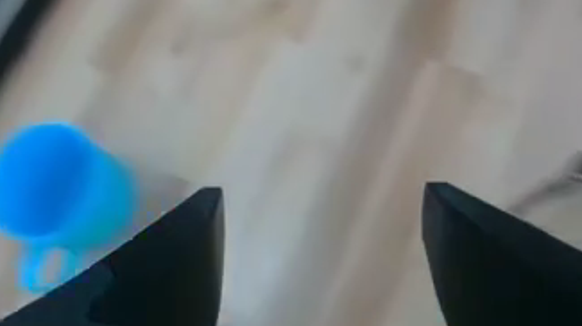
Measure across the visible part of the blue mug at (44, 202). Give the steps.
True size ≈ 9.0 cm
Edge pixels: (4, 232), (111, 154)
Size in pixels = √((111 - 4)² + (232 - 154)²) = 132 px
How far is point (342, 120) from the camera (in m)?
0.485
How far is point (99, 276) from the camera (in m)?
0.069
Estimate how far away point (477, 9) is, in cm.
50.1
